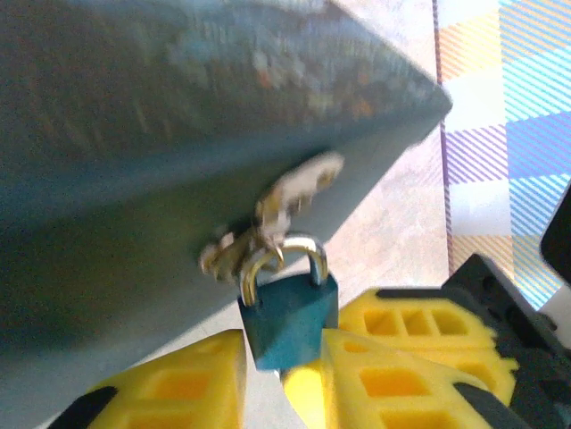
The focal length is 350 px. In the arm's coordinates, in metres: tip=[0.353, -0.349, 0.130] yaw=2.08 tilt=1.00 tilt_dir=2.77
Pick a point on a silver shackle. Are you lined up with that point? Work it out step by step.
Silver shackle: at (302, 243)
Where the gripper would land if lowered vertically: (105, 310)
Offset right in the picture ≈ -0.010 m, after correcting for the viewing angle (in raw pixels, the point is right of the landing spot)
Offset up in the picture ≈ 0.027 m
Picture right, in the arm's axes = (cos(yaw), sin(yaw)) = (cos(2.08), sin(2.08)) = (-0.487, 0.873)
Picture up, in the arm's axes = (-sin(yaw), cos(yaw)) = (-0.873, -0.487)
Move = offset right × picture right + offset up × picture up = -0.010 × (-0.487, 0.873) + 0.027 × (-0.873, -0.487) = (-0.019, -0.022) m
Goal = tip + move = (0.353, -0.349) + (-0.019, -0.022) = (0.334, -0.371) m
Length of the move = √((-0.019)² + (-0.022)²) = 0.029 m
Lined up (within 0.02 m)? 0.029 ≥ 0.02, so no
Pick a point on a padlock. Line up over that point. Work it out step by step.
Padlock: at (286, 312)
Where the gripper would land if lowered vertically: (105, 310)
Offset right in the picture ≈ -0.008 m, after correcting for the viewing angle (in raw pixels, the point is right of the landing spot)
Offset up in the picture ≈ 0.012 m
Picture right, in the arm's axes = (cos(yaw), sin(yaw)) = (cos(2.08), sin(2.08)) = (-0.487, 0.873)
Picture up, in the arm's axes = (-sin(yaw), cos(yaw)) = (-0.873, -0.487)
Move = offset right × picture right + offset up × picture up = -0.008 × (-0.487, 0.873) + 0.012 × (-0.873, -0.487) = (-0.007, -0.013) m
Goal = tip + move = (0.353, -0.349) + (-0.007, -0.013) = (0.346, -0.362) m
Length of the move = √((-0.007)² + (-0.013)²) = 0.015 m
Lined up to begin with (within 0.02 m)? 0.015 < 0.02, so yes
